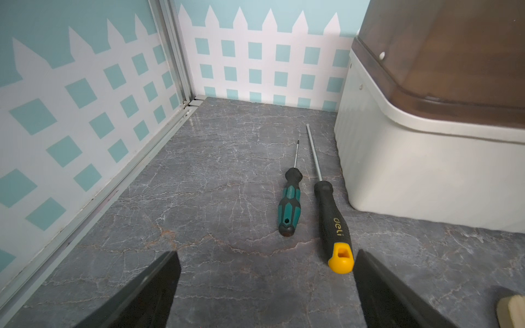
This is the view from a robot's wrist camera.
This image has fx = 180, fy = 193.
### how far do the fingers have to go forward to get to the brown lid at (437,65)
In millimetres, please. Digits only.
65

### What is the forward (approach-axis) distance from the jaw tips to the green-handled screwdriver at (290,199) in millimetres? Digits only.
107

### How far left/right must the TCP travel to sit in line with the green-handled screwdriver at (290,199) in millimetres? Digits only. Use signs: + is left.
-29

